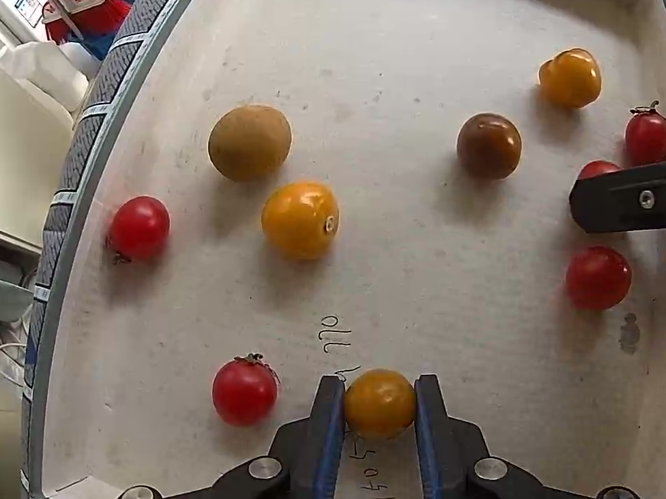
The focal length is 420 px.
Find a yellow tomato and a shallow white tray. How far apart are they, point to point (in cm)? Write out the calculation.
Yellow tomato: at (299, 219), depth ≈ 12.1 cm
Shallow white tray: at (382, 16), depth ≈ 16.1 cm
Difference in the image plane ≈ 10.3 cm
Depth difference = 16.1 − 12.1 = 4.0 cm
Distance = √(difference in the image plane² + depth difference²) = √(10.3² + 4.0²) = 11.0 cm
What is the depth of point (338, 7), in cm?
16.2
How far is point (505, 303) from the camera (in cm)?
13.9
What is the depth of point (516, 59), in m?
0.16
